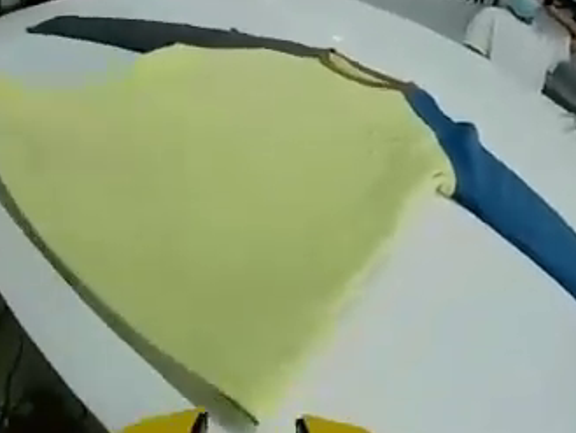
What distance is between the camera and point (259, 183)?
24.6cm

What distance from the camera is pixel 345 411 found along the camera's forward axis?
14.9 cm

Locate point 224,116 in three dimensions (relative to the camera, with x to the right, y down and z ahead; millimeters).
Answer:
(-51, -84, 300)

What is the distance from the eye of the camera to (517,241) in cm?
27.8

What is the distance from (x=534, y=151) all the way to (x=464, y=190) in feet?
0.928

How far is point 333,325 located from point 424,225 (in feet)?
0.398

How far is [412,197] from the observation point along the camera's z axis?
270 millimetres

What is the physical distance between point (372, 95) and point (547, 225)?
0.779 ft

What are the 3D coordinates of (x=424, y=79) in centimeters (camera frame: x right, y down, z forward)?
(21.9, -21.7, 53.3)

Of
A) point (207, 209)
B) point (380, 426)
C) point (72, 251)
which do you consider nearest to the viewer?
point (380, 426)

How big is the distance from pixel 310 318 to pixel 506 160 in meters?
0.362

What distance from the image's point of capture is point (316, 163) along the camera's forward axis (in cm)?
27.7

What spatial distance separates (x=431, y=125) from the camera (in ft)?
1.261

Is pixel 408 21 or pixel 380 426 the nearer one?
pixel 380 426

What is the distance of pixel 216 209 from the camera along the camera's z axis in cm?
21.9

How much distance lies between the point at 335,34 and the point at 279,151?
446 millimetres

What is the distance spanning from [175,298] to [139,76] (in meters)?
0.260

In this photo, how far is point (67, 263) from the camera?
16.9cm

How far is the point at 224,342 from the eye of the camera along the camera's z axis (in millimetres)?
160

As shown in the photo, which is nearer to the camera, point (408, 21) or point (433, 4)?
point (408, 21)

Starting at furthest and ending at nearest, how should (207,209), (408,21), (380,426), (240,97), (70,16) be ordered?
(408,21)
(70,16)
(240,97)
(207,209)
(380,426)

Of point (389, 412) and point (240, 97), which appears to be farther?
point (240, 97)

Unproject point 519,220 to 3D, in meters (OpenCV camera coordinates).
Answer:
(0.217, -0.001, 0.300)
